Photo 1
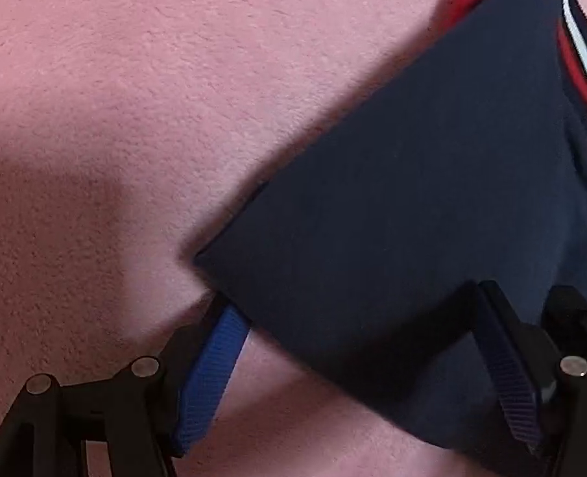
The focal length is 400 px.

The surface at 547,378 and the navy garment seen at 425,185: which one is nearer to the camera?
The surface at 547,378
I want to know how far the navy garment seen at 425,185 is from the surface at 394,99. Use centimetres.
About 3.0 centimeters
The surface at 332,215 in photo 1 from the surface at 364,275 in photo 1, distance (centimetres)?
About 2.2 centimeters
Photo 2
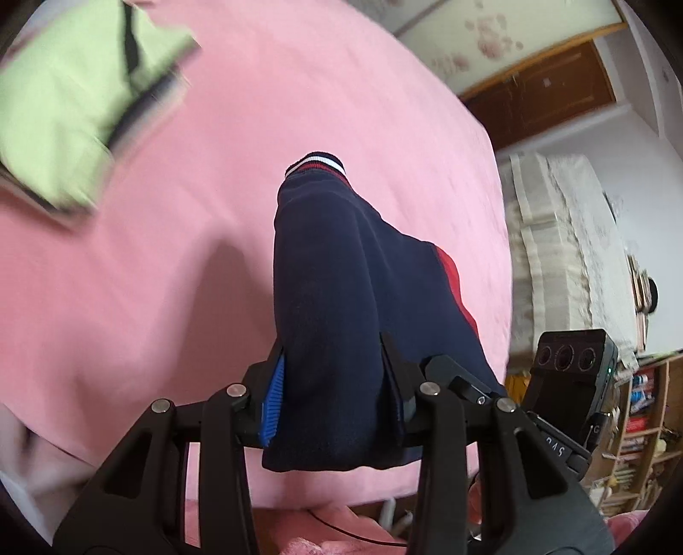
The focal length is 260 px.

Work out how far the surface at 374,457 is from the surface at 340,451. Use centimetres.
About 1.4 centimeters
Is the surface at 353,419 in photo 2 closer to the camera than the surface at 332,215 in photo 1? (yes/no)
Yes
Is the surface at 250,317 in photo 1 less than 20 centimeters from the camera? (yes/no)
Yes
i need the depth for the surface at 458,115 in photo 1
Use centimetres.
About 12.3 centimeters
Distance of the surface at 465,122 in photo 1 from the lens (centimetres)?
About 12.4 centimeters
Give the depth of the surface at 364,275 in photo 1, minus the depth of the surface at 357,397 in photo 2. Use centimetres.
3.7 centimeters
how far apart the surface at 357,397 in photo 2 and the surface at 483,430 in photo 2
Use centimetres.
About 4.6 centimeters
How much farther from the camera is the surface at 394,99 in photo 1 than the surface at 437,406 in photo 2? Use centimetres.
5.2 centimeters
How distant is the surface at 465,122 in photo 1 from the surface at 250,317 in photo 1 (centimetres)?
About 9.8 centimeters
